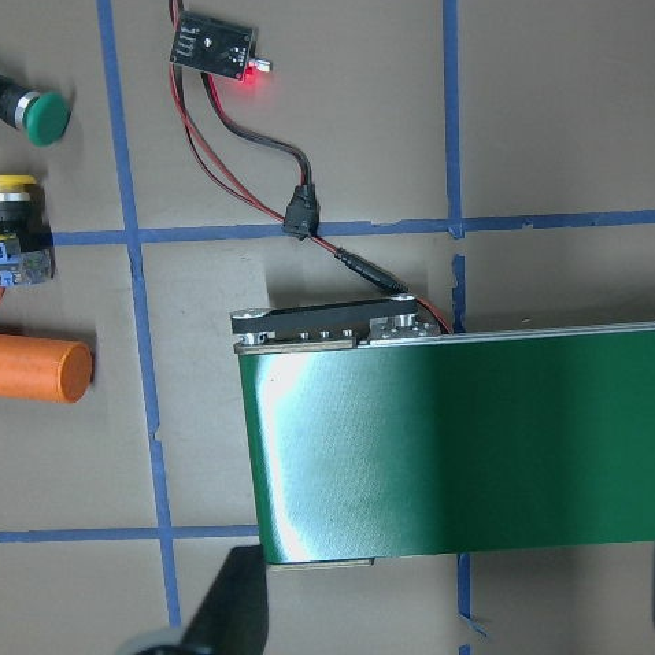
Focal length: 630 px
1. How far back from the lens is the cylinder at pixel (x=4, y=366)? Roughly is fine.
around 0.46 m
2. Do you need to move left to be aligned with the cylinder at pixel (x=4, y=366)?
yes
